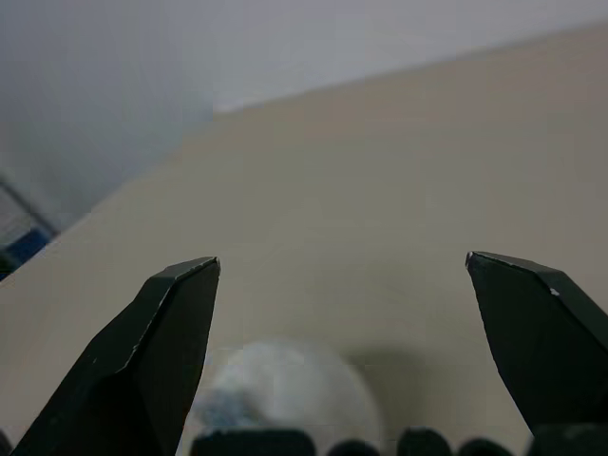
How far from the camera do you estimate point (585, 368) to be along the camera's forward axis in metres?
0.063

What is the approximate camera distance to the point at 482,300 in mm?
95

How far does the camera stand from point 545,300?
71mm

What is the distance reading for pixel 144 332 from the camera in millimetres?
63

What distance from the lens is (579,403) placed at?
0.210ft

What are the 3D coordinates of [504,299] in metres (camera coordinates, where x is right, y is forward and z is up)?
(0.047, 0.085, -0.016)

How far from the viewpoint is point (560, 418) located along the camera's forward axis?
2.68 inches

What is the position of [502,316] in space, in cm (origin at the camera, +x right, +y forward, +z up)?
(4.7, 8.6, -2.1)

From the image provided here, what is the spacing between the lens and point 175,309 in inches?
2.83

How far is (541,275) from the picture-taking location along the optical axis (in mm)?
75

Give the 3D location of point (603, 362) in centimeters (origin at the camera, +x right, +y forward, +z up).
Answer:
(4.9, 6.0, -2.2)

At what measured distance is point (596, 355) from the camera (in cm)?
6.1
